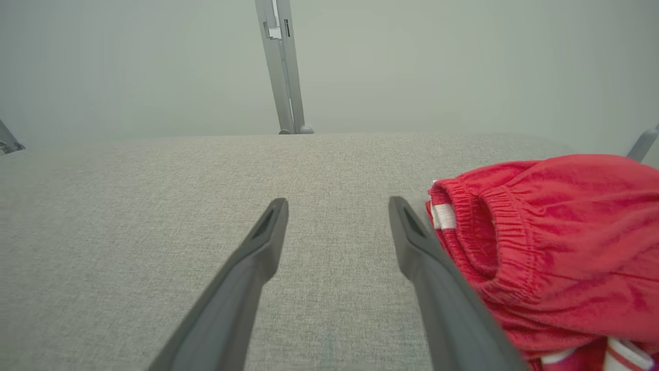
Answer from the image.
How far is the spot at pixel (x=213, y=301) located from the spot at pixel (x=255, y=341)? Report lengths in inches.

Approx. 4.9 inches

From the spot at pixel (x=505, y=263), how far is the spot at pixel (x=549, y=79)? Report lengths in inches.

Approx. 28.2 inches

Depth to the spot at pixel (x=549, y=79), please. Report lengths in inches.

Approx. 23.6 inches

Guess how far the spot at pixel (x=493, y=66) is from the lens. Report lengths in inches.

Approx. 23.3 inches

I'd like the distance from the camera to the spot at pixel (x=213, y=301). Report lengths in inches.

Approx. 2.5 inches

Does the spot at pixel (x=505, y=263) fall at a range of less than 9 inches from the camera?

Yes

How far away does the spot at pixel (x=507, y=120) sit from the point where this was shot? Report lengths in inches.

Approx. 26.2 inches

